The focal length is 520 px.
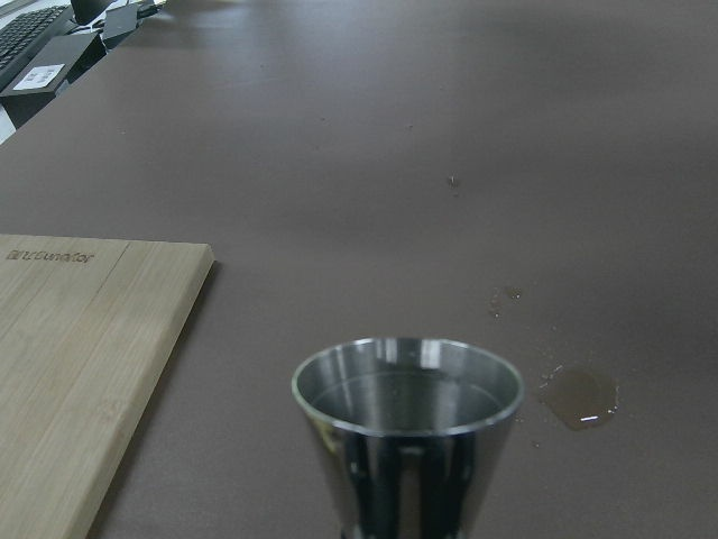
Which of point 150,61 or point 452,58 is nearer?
point 452,58

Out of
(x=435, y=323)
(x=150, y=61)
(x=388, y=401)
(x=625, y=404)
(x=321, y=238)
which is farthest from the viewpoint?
(x=150, y=61)

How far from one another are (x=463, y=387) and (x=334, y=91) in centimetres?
53.4

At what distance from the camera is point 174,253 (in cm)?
39.3

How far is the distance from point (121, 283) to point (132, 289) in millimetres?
11

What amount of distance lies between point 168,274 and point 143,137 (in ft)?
0.811

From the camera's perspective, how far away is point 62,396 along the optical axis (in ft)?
1.004

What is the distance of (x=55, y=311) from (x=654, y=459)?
0.380 m

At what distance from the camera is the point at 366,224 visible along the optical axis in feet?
1.412

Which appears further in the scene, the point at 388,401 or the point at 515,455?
the point at 515,455

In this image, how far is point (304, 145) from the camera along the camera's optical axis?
1.720ft

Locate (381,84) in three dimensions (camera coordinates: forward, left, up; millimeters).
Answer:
(611, -26, 220)

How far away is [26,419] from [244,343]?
0.130 metres

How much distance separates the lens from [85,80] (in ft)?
2.197

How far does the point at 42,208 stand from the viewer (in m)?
0.473

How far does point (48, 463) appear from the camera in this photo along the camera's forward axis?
0.276 meters

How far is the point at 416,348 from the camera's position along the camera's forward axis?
139 millimetres

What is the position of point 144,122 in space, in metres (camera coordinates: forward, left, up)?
(0.578, 0.239, 0.166)

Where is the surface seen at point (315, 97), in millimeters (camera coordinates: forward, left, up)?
(600, 50, 202)

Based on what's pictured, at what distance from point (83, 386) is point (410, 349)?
0.252 m

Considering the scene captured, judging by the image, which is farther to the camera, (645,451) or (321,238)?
(321,238)

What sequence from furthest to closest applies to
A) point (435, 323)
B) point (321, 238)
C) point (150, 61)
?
1. point (150, 61)
2. point (321, 238)
3. point (435, 323)

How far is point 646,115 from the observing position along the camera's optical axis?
1.732ft
